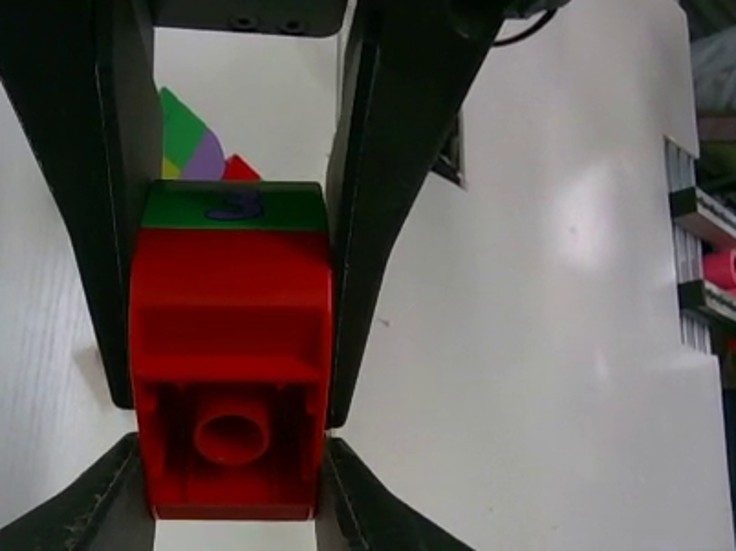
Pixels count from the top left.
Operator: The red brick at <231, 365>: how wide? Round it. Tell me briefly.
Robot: The red brick at <231, 365> is approximately 3cm in width.
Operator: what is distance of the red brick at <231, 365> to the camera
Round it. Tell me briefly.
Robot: The scene depth at the red brick at <231, 365> is 12cm.
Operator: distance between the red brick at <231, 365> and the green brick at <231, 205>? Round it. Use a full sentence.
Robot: The real-world distance between the red brick at <231, 365> and the green brick at <231, 205> is approximately 3cm.
